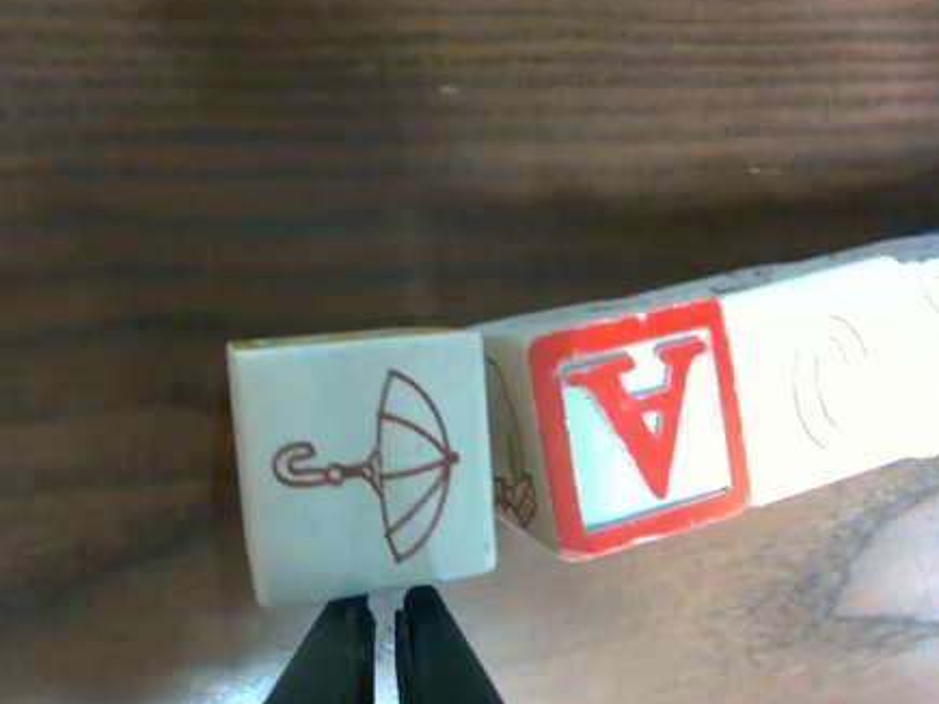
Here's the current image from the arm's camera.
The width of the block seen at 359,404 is 0.029 m.
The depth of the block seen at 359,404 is 0.081 m.
